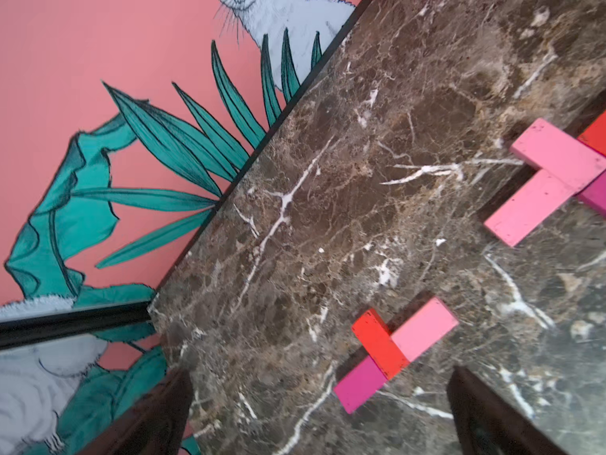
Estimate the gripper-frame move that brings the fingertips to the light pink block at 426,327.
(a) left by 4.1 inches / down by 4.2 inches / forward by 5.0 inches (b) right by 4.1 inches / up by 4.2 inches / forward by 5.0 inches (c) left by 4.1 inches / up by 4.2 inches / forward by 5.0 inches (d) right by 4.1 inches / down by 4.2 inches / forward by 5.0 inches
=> (d) right by 4.1 inches / down by 4.2 inches / forward by 5.0 inches
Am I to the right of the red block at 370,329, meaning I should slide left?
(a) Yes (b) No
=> (b) No
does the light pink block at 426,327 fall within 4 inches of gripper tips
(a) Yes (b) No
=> (b) No
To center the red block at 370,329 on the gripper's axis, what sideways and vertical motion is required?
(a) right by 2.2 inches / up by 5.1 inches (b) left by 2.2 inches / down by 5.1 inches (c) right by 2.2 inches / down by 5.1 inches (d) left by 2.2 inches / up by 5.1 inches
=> (c) right by 2.2 inches / down by 5.1 inches
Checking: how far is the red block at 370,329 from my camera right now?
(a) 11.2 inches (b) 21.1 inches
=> (a) 11.2 inches
